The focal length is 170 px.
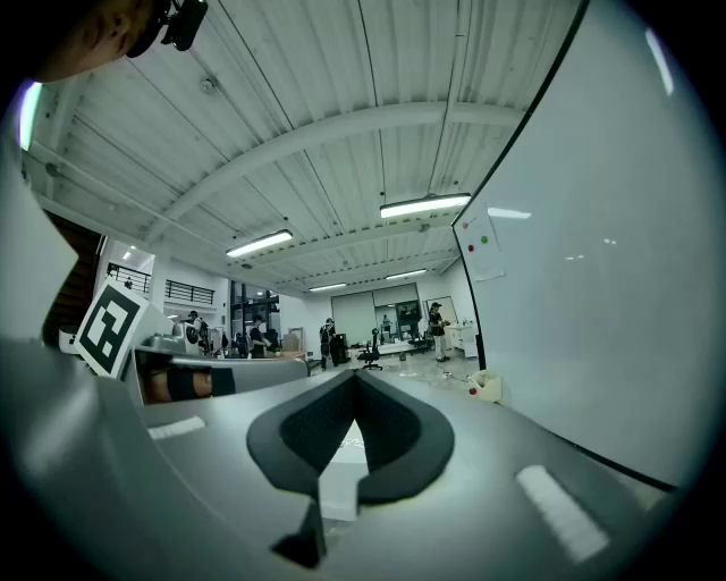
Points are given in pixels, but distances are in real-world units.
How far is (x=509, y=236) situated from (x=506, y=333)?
1.182 feet

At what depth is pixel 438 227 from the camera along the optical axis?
2.838 meters

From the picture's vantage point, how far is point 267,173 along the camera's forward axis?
150.1 cm

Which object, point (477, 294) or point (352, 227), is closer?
point (477, 294)

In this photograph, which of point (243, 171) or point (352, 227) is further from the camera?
point (352, 227)

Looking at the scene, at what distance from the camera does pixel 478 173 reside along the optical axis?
1.800 meters

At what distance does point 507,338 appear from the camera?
20.72 inches

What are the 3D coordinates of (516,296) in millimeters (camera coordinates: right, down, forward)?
(535, 34, 470)

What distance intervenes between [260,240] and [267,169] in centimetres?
102.6

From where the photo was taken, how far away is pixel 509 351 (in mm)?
512

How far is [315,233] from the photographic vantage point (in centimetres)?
285.4

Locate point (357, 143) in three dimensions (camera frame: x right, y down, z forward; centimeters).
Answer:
(-3.4, -139.3, 137.5)

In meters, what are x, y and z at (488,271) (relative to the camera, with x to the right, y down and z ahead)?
(0.525, -0.063, 0.612)

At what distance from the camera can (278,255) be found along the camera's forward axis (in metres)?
3.200

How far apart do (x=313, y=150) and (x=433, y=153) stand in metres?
1.291

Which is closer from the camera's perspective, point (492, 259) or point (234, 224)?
point (492, 259)

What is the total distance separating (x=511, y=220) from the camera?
17.20 inches

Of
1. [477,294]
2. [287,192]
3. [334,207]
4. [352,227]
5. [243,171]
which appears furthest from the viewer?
[352,227]

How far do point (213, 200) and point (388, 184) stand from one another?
223.5cm

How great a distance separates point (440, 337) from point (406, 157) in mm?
3911

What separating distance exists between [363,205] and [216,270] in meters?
3.321

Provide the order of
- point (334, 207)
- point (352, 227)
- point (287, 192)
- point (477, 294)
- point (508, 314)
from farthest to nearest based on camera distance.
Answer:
point (352, 227), point (334, 207), point (287, 192), point (477, 294), point (508, 314)

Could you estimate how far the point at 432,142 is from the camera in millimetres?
1391
